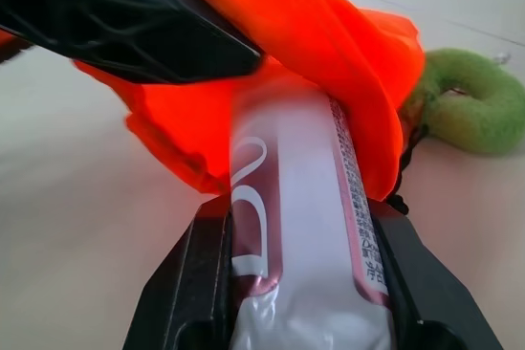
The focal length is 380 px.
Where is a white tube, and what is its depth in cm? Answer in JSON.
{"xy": [312, 347], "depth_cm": 5.4}
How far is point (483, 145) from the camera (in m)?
0.181
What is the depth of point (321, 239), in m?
0.062
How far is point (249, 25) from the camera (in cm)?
8.1
